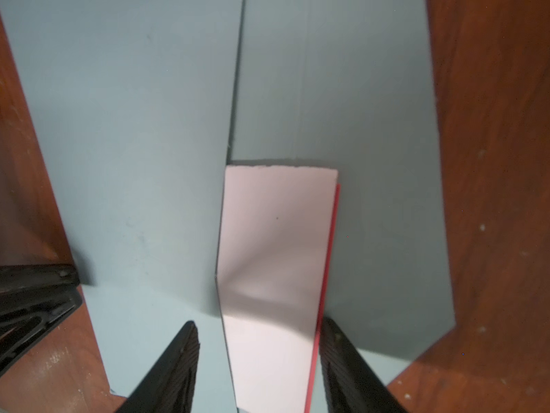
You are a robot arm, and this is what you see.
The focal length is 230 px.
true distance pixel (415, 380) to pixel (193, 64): 13.7 centimetres
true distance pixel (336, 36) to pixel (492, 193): 6.0 centimetres
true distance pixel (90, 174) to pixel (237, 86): 7.5 centimetres
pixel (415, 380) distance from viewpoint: 9.8 centimetres
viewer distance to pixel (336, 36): 6.3 centimetres
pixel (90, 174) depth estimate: 9.5 centimetres
